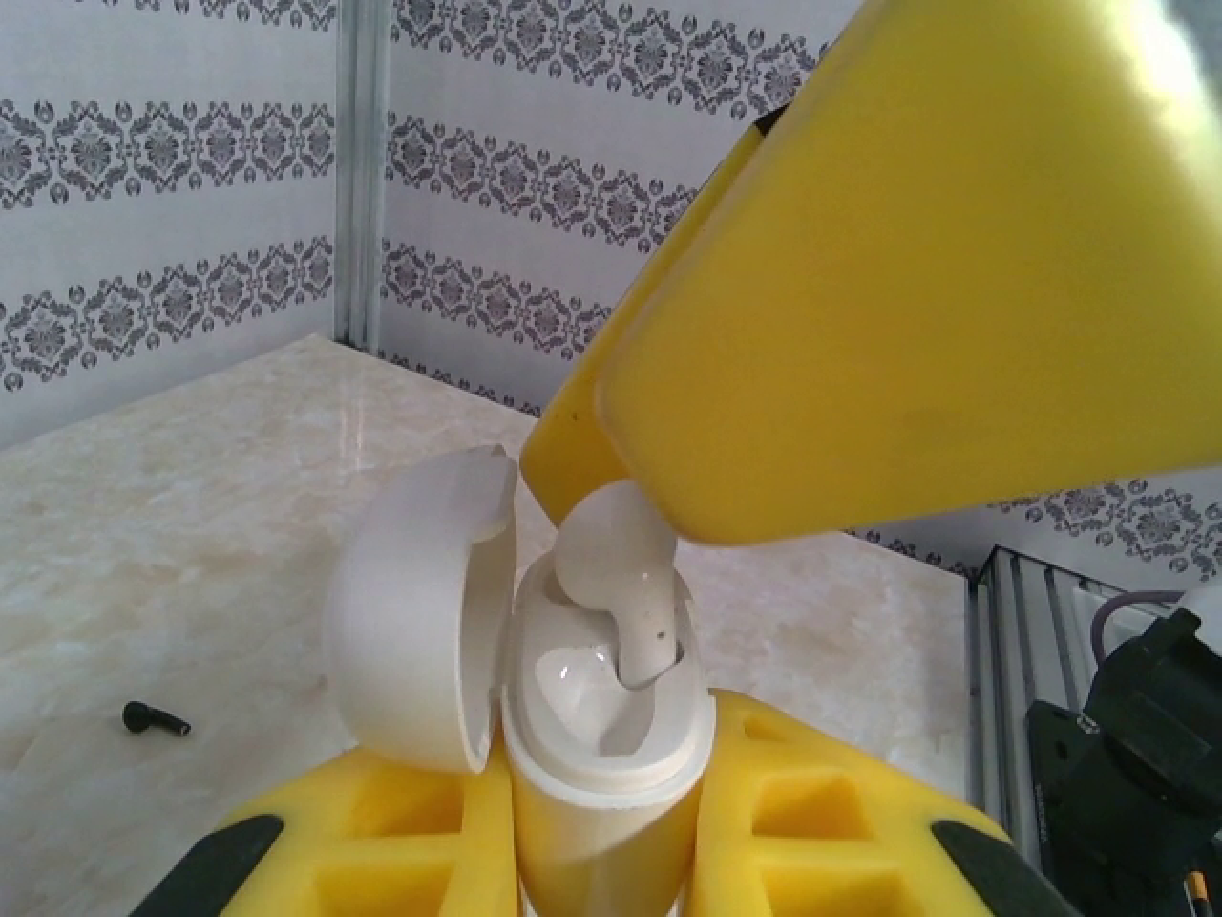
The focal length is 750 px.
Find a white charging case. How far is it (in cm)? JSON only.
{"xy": [602, 765], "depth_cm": 7.0}
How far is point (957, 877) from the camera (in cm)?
6.0
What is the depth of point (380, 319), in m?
0.887
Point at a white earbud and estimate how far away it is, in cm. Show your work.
Position in the image: (623, 574)
Edges: (580, 502), (677, 653)
Span in the image = √((677 - 580)² + (653 - 502)²) = 179 px
Actual span ≈ 1.9 cm
Distance from the camera = focal length · actual span / span in the image = 750 · 1.9 / 179 = 8.0 cm
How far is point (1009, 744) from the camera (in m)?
0.485
